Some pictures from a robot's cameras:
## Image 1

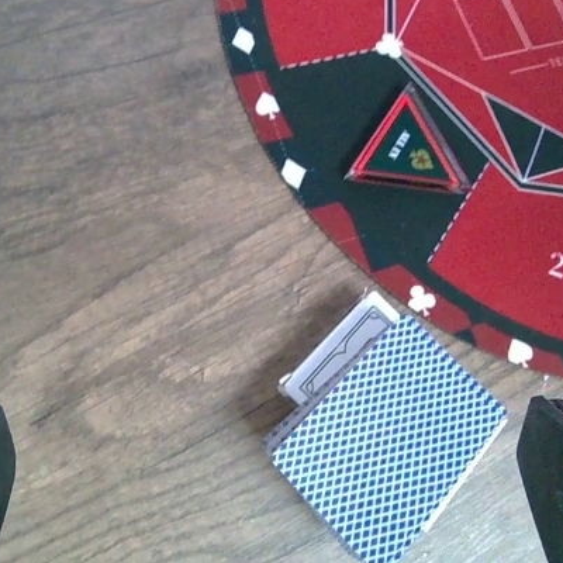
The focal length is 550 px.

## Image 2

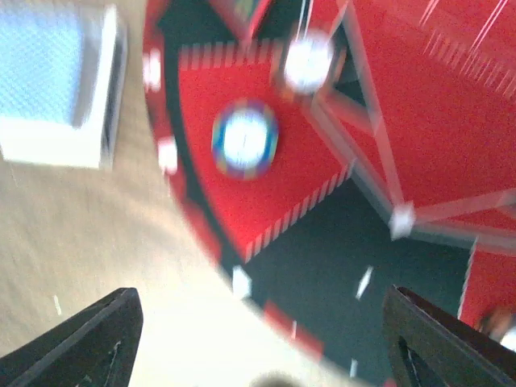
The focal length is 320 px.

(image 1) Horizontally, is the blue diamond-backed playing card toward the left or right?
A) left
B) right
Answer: B
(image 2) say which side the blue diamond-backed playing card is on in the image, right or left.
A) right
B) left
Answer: B
